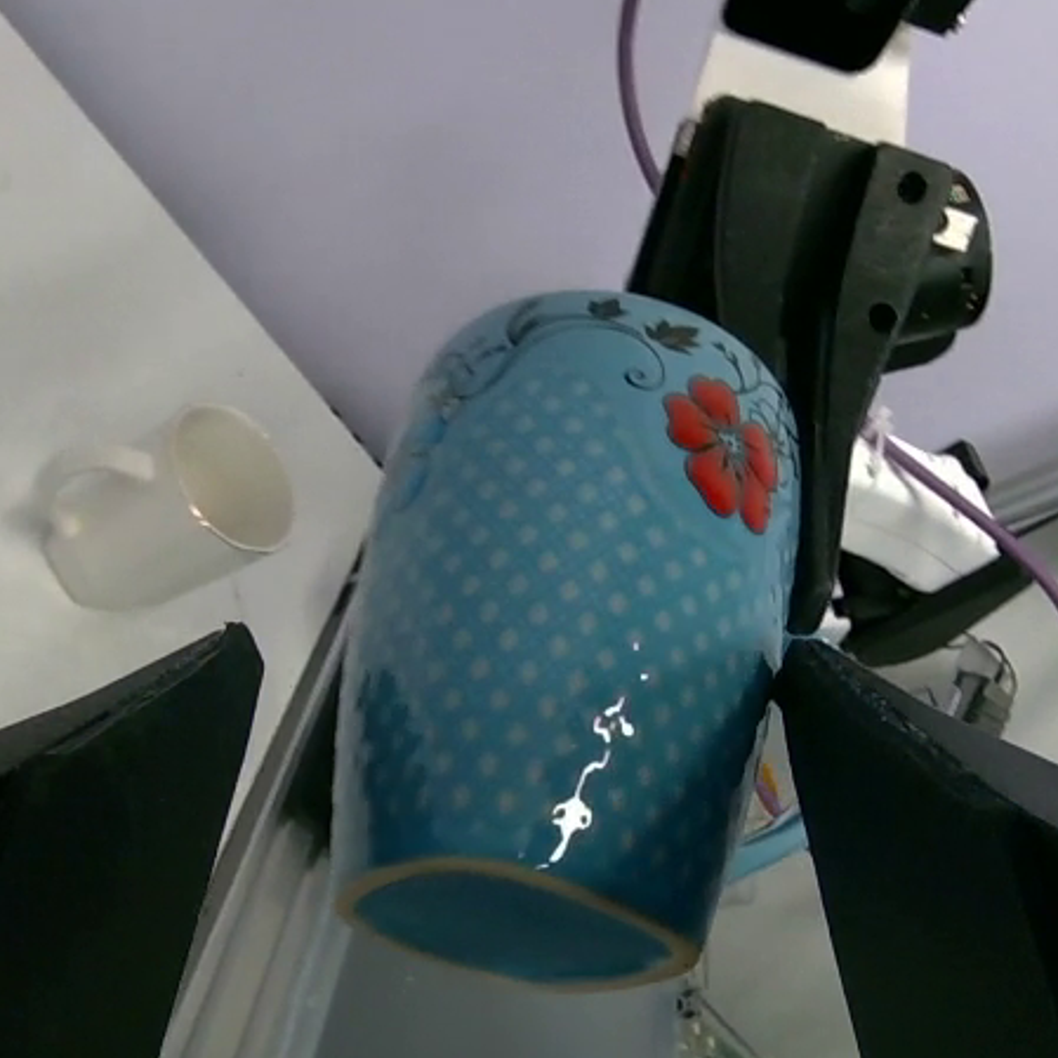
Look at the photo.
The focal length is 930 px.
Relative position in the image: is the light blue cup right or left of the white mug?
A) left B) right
B) right
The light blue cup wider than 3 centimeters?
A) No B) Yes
B) Yes
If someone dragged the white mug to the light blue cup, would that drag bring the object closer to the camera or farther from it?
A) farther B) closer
B) closer
